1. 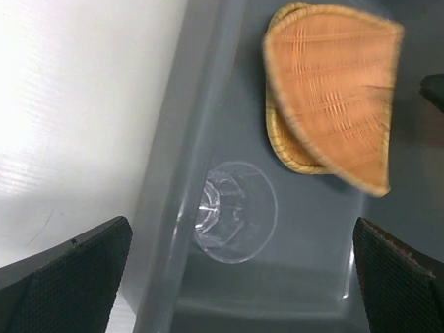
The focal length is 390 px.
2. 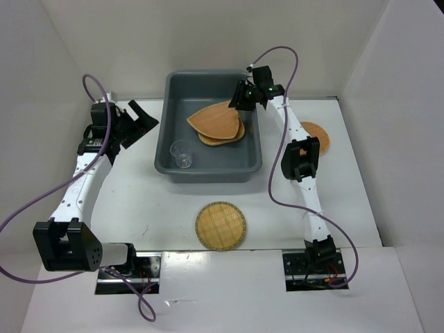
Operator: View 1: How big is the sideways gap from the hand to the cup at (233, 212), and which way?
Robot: 18 mm to the left or so.
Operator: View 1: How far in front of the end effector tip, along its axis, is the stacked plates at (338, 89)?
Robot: That'd be 311 mm.
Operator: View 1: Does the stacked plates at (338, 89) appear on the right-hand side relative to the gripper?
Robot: Yes.
